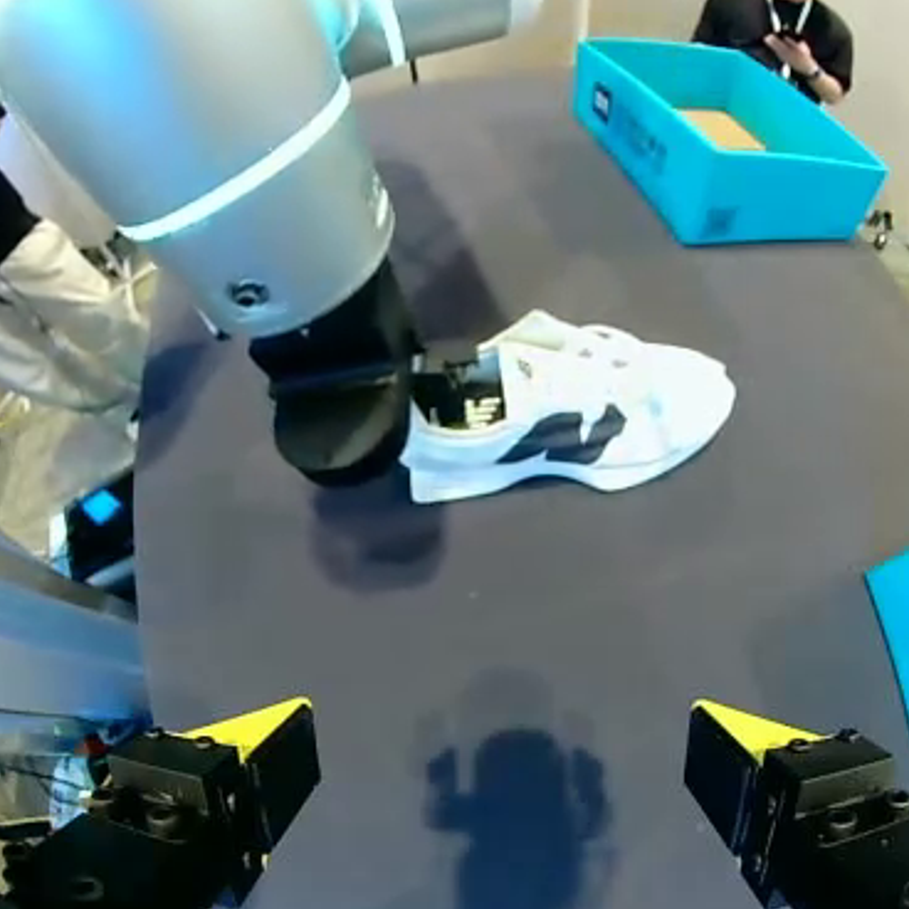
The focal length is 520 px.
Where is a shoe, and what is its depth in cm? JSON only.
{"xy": [594, 406], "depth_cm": 34.4}
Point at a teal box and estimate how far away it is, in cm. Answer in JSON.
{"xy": [811, 186], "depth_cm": 43.9}
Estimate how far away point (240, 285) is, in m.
0.156
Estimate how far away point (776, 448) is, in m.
0.434
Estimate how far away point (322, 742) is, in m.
0.359
